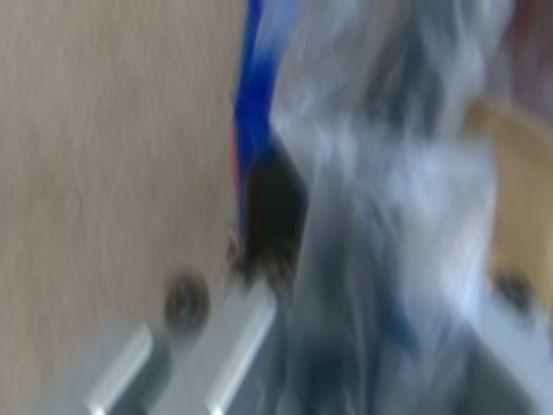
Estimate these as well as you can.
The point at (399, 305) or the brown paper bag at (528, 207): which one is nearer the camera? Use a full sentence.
Looking at the point at (399, 305) and the brown paper bag at (528, 207), the camera sits closer to the point at (399, 305).
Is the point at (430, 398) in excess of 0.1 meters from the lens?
no
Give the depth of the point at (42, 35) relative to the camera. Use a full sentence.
As far as I can tell, the point at (42, 35) is 0.334 meters from the camera.
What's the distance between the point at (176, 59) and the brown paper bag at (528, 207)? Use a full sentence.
Between the point at (176, 59) and the brown paper bag at (528, 207), the distance is 0.263 meters.
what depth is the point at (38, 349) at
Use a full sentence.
Measured from the camera, the point at (38, 349) is 0.336 meters away.
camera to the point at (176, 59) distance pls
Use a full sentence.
Seen from the camera, the point at (176, 59) lies at a depth of 0.359 meters.
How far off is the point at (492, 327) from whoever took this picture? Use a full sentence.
The point at (492, 327) lies at roughly 0.082 meters from the camera.
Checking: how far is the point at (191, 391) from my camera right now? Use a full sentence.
The point at (191, 391) appears at a camera distance of 0.074 meters.
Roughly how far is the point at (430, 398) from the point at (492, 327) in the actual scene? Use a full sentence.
The segment joining the point at (430, 398) and the point at (492, 327) has a length of 0.013 meters.
